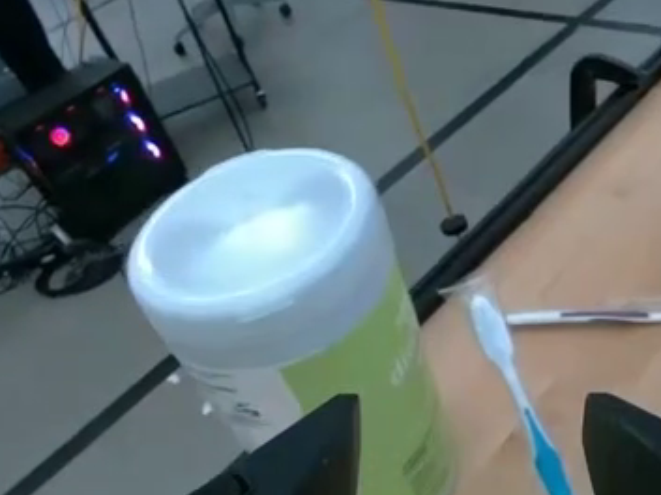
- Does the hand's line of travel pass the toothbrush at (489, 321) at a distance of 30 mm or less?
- No.
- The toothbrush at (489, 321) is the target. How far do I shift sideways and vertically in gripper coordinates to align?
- Right 22 mm and down 40 mm.
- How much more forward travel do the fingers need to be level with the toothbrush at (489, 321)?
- 149 mm.
